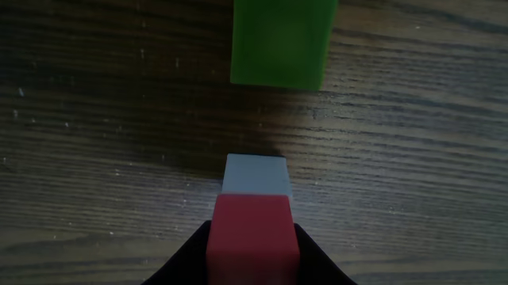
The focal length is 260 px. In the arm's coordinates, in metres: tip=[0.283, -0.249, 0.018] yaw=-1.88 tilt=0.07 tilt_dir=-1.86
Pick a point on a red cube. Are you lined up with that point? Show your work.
Red cube: at (253, 236)
Spot straight below the gripper: (248, 189)
Gap right in the picture ≈ 0.001 m
Gap up in the picture ≈ 0.016 m (measured parallel to the ground, though from here the point appears below the landing spot)
Picture right, in the arm's axes = (cos(yaw), sin(yaw)) = (cos(-1.88), sin(-1.88)) = (-0.304, -0.953)
Picture up, in the arm's axes = (-sin(yaw), cos(yaw)) = (0.953, -0.304)
Move = gap right * picture right + gap up * picture up = 0.001 * (-0.304, -0.953) + 0.016 * (0.953, -0.304) = (0.015, -0.006) m
Goal = tip + move = (0.283, -0.249) + (0.015, -0.006) = (0.298, -0.255) m
Length of the move = sqrt(0.015^2 + (-0.006)^2) = 0.016 m
Lined up (within 0.02 m)? 0.016 < 0.02, so yes
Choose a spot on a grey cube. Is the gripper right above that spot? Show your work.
Grey cube: at (255, 174)
Spot straight below the gripper: (248, 189)
Gap right in the picture ≈ 0.003 m
Gap up in the picture ≈ 0.018 m
Picture right, in the arm's axes = (cos(yaw), sin(yaw)) = (cos(-1.88), sin(-1.88)) = (-0.304, -0.953)
Picture up, in the arm's axes = (-sin(yaw), cos(yaw)) = (0.953, -0.304)
Move = gap right * picture right + gap up * picture up = 0.003 * (-0.304, -0.953) + 0.018 * (0.953, -0.304) = (0.016, -0.008) m
Goal = tip + move = (0.283, -0.249) + (0.016, -0.008) = (0.299, -0.257) m
Length of the move = sqrt(0.016^2 + (-0.008)^2) = 0.018 m
Lined up (within 0.02 m)? 0.018 < 0.02, so yes
